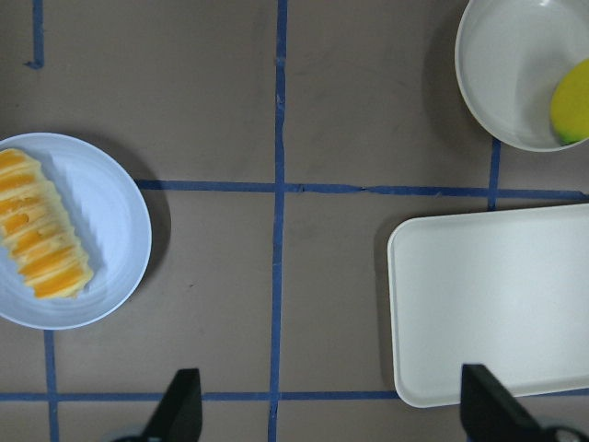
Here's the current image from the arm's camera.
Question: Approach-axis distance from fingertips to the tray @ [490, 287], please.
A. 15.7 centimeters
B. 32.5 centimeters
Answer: B

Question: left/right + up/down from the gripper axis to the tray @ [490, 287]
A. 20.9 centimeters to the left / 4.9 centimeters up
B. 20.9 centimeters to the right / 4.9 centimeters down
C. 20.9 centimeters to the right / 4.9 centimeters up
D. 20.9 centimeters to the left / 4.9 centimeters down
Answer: B

